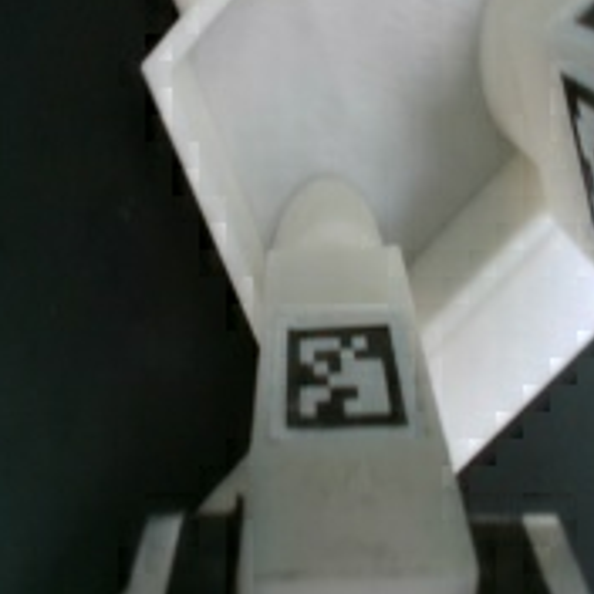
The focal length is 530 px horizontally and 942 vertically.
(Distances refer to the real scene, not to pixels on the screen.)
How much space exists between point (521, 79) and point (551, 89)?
15 mm

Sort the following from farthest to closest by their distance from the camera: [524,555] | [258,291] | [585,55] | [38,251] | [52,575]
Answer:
1. [52,575]
2. [38,251]
3. [258,291]
4. [585,55]
5. [524,555]

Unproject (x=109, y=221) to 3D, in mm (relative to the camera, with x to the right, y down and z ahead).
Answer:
(-53, -12, 154)

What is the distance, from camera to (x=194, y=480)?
0.17 meters

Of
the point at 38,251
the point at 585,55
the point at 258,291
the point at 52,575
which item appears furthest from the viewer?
the point at 52,575

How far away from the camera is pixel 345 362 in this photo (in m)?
0.09

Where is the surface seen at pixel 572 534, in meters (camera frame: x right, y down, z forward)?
(0.093, 0.045, 0.180)

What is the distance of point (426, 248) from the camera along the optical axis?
15.7 centimetres

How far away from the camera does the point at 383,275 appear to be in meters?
0.10

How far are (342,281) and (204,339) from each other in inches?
2.90

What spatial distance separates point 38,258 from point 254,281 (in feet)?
0.22

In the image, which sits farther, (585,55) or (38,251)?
(38,251)

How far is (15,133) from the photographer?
148 millimetres

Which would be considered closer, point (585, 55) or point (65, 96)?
point (585, 55)

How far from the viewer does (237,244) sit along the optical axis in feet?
0.43

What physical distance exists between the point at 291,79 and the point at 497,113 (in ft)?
0.19

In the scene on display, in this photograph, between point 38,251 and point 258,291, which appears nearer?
point 258,291

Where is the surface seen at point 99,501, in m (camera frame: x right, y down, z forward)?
(-0.062, 0.036, 0.172)

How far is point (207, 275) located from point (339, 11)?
0.187ft

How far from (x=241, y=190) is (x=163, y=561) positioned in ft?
0.28

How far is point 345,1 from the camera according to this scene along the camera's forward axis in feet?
0.47

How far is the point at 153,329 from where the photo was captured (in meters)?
0.16

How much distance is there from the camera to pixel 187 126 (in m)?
0.12
